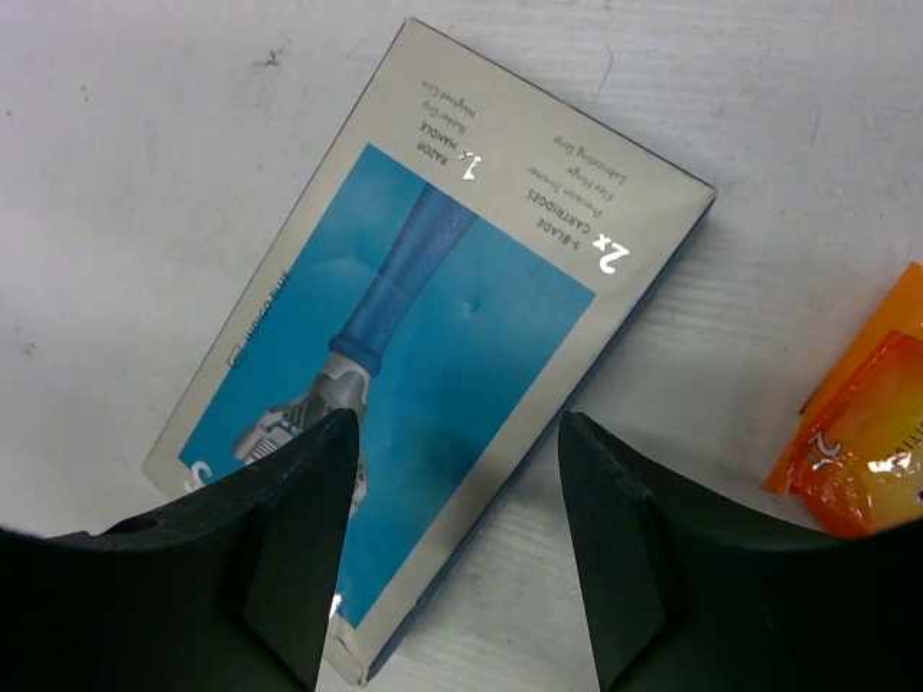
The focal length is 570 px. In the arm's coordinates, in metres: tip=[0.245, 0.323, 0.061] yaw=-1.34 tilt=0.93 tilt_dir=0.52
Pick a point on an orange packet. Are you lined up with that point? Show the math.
Orange packet: at (899, 313)
Going straight down, the gripper lands at: (476, 407)
Error right in the picture ≈ 0.113 m
Error up in the picture ≈ 0.028 m
Picture right, in the arm's axes = (cos(yaw), sin(yaw)) = (cos(-1.34), sin(-1.34)) = (0.229, -0.973)
Picture up, in the arm's axes = (-sin(yaw), cos(yaw)) = (0.973, 0.229)
Move = error right × picture right + error up × picture up = 0.113 × (0.229, -0.973) + 0.028 × (0.973, 0.229) = (0.053, -0.104) m
Target = tip + move = (0.245, 0.323) + (0.053, -0.104) = (0.298, 0.219) m
Distance to move = √(0.053² + (-0.104)²) = 0.117 m
Lined up (within 0.02 m)? 0.117 ≥ 0.02, so no
